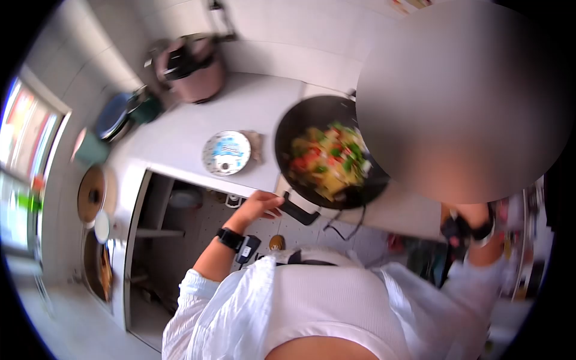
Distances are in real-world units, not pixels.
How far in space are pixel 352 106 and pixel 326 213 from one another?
823 millimetres

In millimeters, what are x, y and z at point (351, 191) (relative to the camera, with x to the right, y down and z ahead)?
(212, 19, 504)

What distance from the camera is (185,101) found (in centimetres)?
70.8

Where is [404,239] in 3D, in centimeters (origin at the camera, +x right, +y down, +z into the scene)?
(96.2, 41.6, 111.1)

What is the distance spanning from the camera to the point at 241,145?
2.186 feet

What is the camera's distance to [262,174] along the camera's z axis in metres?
0.647

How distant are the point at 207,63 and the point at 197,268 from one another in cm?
69.5

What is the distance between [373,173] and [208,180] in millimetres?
603

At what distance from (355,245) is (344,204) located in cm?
87.2

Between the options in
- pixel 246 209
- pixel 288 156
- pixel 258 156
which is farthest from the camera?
pixel 258 156

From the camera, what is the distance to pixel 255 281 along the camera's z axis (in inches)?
9.86

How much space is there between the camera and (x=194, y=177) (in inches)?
27.38

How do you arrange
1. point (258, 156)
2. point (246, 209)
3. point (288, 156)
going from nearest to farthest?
1. point (246, 209)
2. point (288, 156)
3. point (258, 156)

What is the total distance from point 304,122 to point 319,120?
0.178 feet

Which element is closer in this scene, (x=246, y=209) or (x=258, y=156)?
(x=246, y=209)

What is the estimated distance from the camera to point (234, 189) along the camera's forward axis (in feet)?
2.276

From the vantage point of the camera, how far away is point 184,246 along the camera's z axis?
1287 millimetres

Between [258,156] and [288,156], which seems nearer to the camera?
[288,156]

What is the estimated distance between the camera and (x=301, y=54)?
2.014ft

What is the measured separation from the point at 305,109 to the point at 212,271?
552 millimetres

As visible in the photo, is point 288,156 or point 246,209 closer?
point 246,209

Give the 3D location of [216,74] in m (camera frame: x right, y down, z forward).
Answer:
(-0.259, -0.461, 0.642)

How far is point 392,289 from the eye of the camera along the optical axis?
20.3cm
